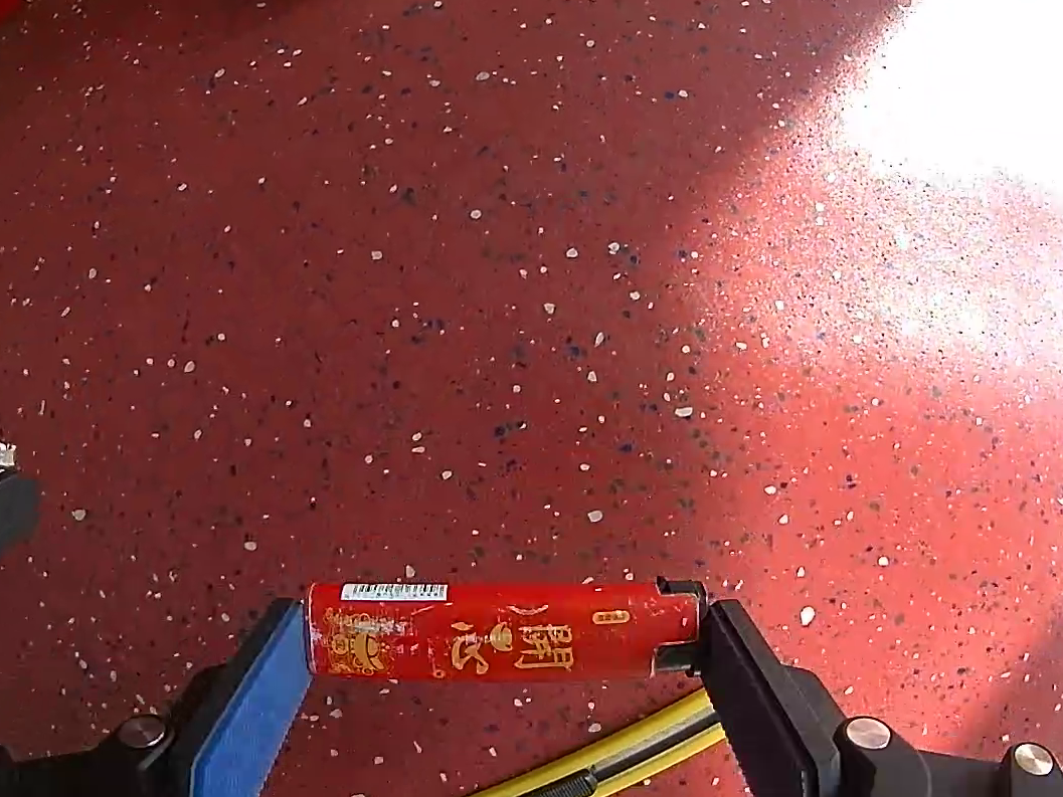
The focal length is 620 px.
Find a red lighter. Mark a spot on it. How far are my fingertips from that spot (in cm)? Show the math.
Where the fingertips would meet: pixel (510, 613), depth ≈ 12.9 cm
Red lighter: pixel (368, 628), depth ≈ 10.9 cm
Ahead = object depth - fingertip depth = 10.9 - 12.9 = -2.0 cm
Right of the fingertips ≈ -2.6 cm
Down from the fingertips ≈ -0.2 cm
Distance = √(ahead² + right² + down²) = √((-2.0)² + (-2.6)² + (-0.2)²) = 3.3 cm
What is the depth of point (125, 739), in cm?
6.8
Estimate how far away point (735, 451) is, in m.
0.164
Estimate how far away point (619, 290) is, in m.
0.167
